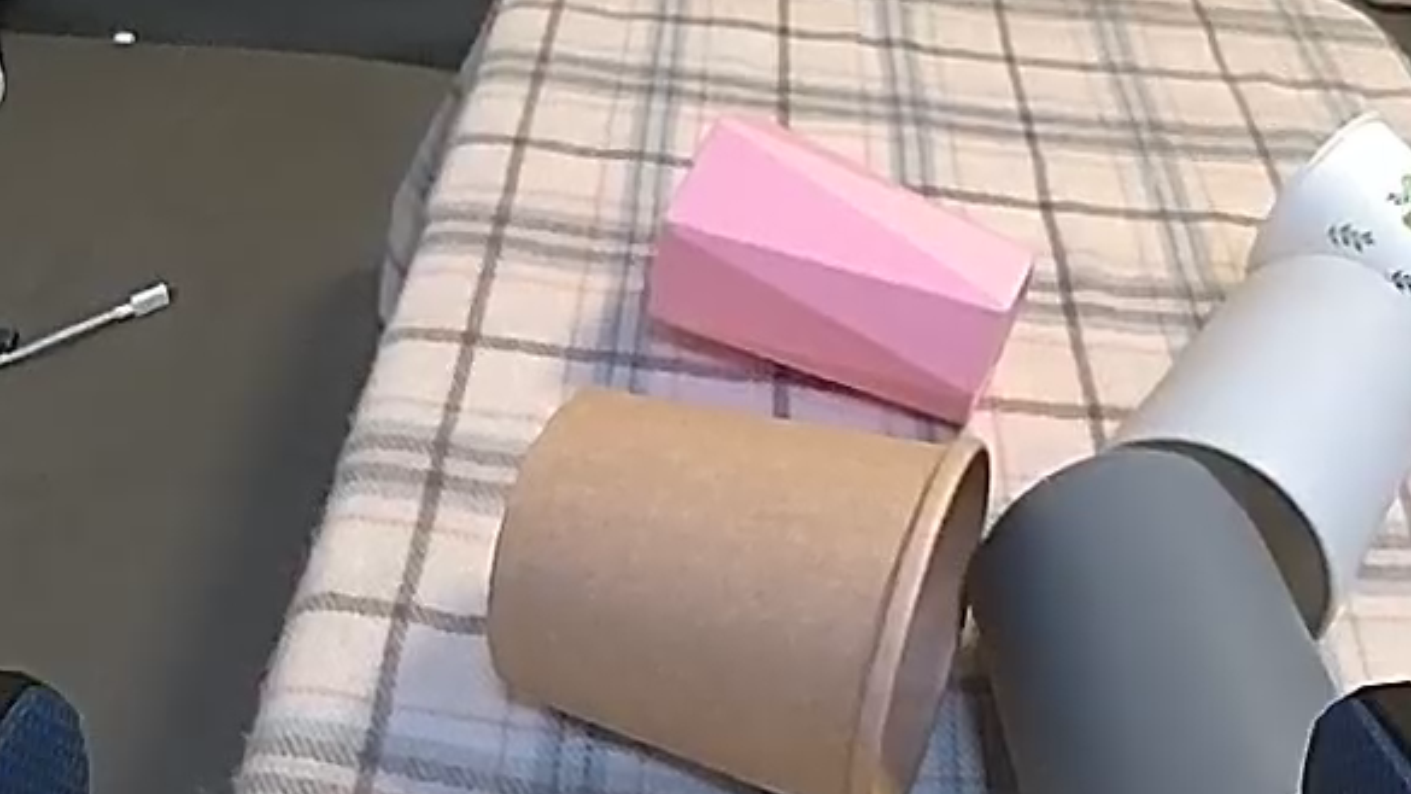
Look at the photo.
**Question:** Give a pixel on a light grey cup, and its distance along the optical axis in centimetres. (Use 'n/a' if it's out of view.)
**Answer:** x=1289, y=404, 33.1 cm

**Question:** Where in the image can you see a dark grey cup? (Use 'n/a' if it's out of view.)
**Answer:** x=1149, y=739

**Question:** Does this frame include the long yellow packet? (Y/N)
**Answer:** N.

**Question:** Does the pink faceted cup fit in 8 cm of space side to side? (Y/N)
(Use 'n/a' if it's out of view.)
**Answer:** Y.

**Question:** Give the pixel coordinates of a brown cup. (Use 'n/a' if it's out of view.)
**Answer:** x=736, y=599

